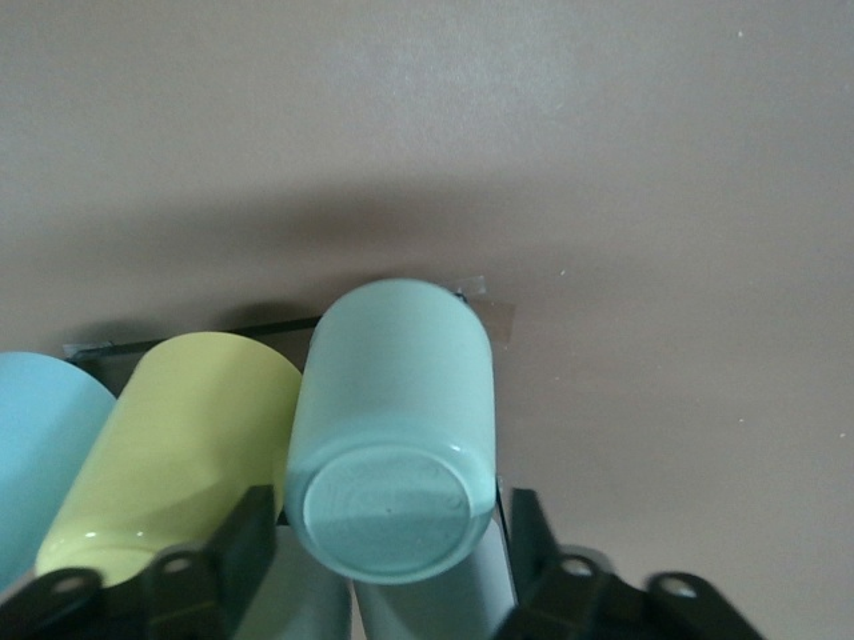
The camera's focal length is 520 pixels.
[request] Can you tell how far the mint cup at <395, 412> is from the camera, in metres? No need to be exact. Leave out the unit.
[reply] 0.14
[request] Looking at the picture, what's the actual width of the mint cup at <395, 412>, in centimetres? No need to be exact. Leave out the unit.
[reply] 6
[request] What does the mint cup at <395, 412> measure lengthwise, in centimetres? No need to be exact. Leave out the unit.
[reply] 10
